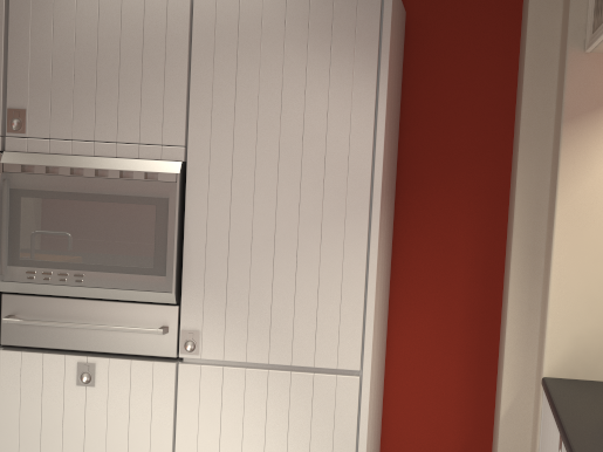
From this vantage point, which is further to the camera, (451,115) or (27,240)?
(451,115)

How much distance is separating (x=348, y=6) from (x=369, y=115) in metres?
0.35

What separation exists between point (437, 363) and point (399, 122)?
97 cm

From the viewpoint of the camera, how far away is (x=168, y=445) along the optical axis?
3.53 meters

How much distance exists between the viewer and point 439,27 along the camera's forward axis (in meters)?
4.04

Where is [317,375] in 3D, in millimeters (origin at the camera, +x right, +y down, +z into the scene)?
(55, 496, 3439)

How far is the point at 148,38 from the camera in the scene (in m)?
3.47

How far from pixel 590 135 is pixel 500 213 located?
799 mm

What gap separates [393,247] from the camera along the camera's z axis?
13.5 ft

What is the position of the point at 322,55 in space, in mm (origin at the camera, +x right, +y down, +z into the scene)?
(70, -550, 3383)

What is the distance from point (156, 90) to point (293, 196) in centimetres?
57

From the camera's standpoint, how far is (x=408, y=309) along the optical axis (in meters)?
4.12

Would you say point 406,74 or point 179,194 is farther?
point 406,74

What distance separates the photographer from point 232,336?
11.4 feet

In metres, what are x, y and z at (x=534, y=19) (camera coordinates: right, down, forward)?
(0.81, -0.71, 3.57)

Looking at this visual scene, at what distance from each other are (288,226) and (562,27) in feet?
3.78

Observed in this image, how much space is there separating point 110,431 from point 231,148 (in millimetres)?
1048

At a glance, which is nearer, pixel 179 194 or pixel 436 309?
pixel 179 194

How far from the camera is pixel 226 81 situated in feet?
11.3

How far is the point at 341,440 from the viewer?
3.44 meters

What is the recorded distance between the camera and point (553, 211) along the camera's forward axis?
3383 mm
